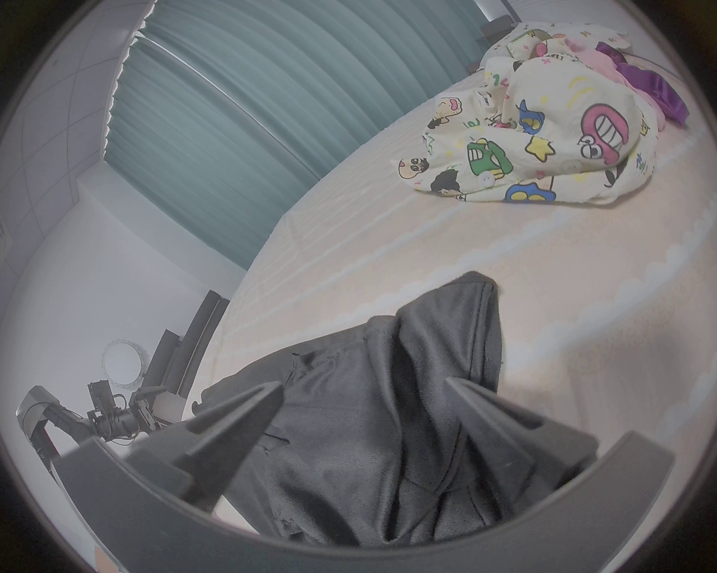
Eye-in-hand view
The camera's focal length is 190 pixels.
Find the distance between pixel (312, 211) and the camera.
65.1 cm
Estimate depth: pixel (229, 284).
213.7 cm
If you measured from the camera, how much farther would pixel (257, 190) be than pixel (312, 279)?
123.6 cm
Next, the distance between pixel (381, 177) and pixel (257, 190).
167.0 cm
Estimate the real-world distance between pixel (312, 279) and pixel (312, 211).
42.9 cm
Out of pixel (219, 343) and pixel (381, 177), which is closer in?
pixel (381, 177)
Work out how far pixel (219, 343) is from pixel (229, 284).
196.0 cm
